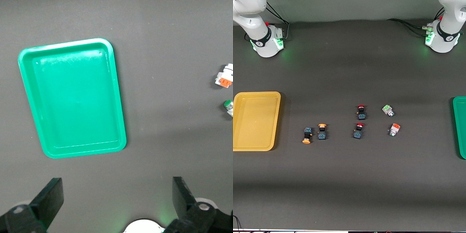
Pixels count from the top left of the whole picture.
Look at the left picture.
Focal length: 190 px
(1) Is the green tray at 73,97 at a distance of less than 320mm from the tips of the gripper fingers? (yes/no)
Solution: no
